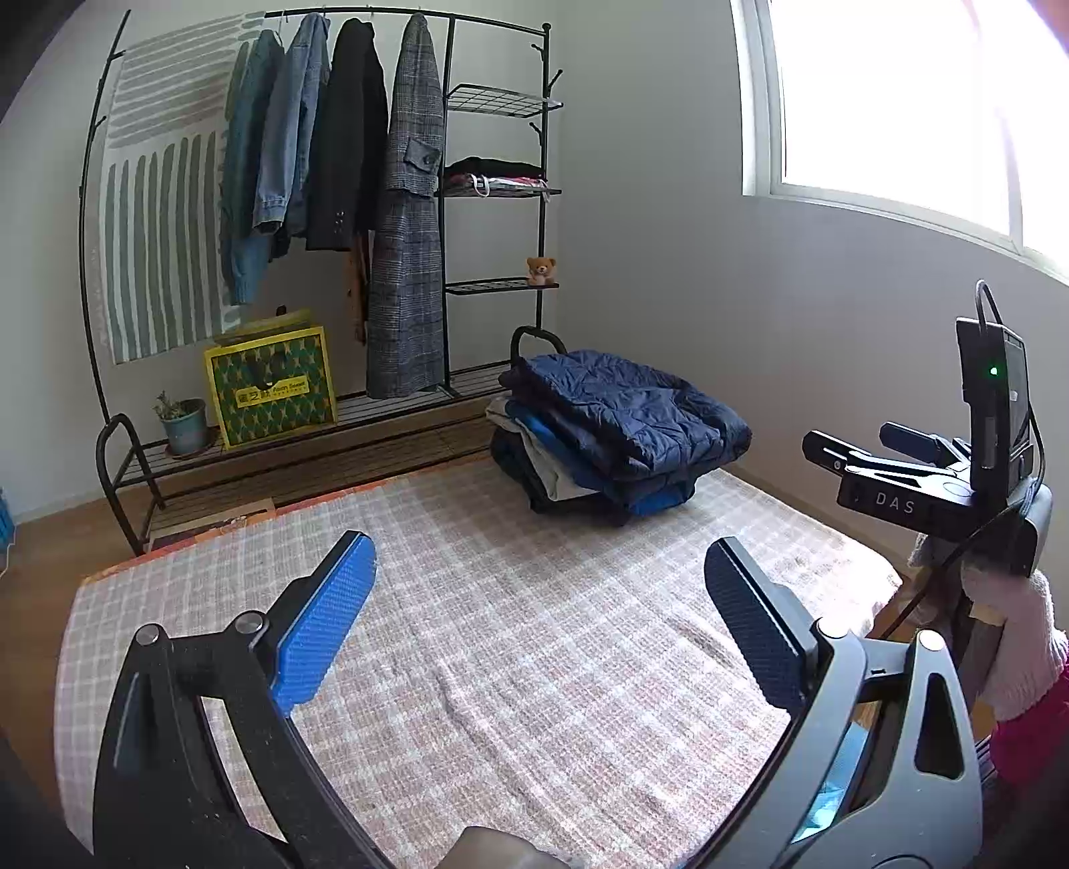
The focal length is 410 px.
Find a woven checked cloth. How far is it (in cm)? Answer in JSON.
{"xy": [547, 680], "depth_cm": 34.8}
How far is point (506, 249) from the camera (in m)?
1.577
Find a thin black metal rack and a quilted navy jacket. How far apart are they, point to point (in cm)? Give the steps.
Thin black metal rack: at (458, 390), depth: about 128.8 cm
Quilted navy jacket: at (636, 420), depth: about 55.5 cm
Difference across the image: about 39.1 cm
Depth difference = 128.8 - 55.5 = 73.3 cm
Total distance = sqrt(difference across the image^2 + depth difference^2) = sqrt(39.1^2 + 73.3^2) = 83.1 cm
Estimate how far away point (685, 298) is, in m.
1.288
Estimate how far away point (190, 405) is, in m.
0.856
